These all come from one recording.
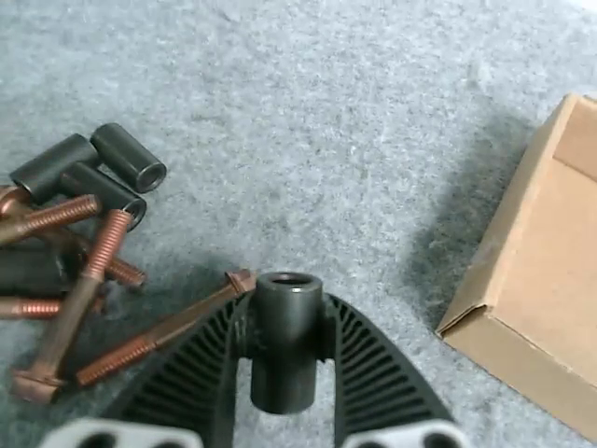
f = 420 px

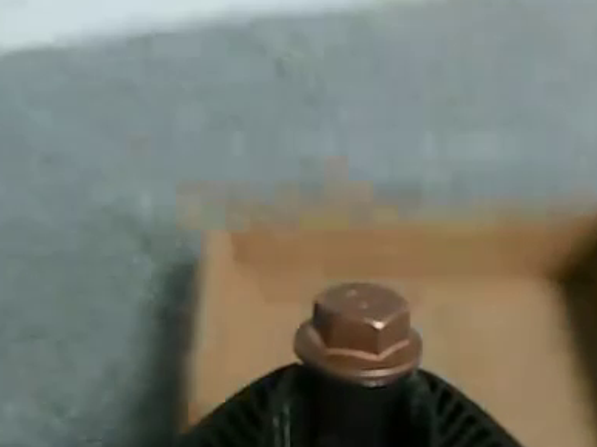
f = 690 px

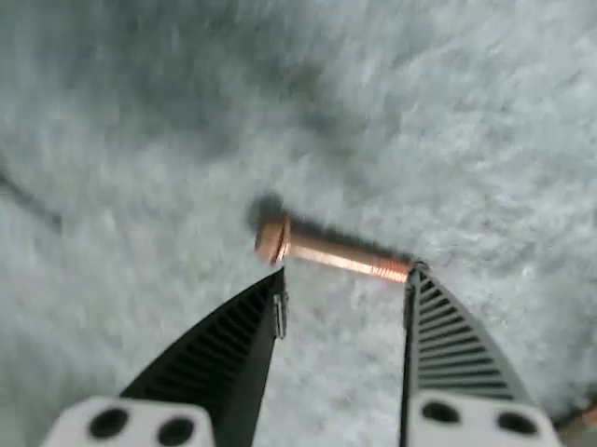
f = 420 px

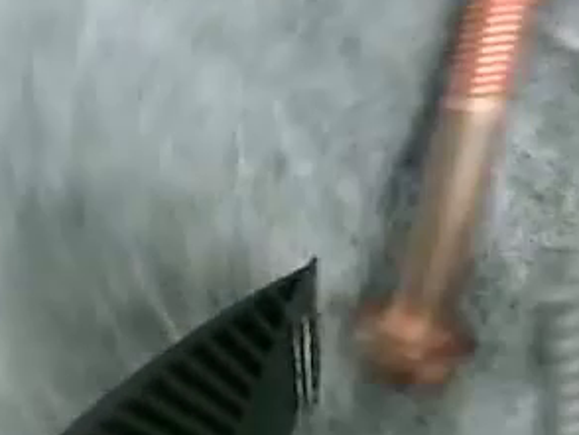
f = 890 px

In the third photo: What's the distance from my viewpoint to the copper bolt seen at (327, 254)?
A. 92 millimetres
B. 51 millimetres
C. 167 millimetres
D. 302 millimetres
C.
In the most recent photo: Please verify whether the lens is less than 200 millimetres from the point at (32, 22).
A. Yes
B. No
A.
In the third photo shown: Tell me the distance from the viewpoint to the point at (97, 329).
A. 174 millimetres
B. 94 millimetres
A.
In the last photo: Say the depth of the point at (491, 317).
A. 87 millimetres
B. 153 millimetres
B.
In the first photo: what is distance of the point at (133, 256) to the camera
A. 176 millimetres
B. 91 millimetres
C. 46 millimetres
A.
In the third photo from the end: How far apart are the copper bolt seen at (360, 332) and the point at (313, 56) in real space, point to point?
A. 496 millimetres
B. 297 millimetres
B.
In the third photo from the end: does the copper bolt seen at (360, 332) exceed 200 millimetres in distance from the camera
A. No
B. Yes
A.
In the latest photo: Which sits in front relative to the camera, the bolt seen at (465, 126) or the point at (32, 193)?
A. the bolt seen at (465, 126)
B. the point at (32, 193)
A.
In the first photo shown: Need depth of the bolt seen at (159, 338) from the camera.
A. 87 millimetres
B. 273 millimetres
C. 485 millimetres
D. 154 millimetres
D.
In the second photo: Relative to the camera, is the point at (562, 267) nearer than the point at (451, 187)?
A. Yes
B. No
A.
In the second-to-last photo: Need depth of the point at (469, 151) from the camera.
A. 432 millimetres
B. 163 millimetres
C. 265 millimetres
B.
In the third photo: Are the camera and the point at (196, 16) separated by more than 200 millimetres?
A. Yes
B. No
B.
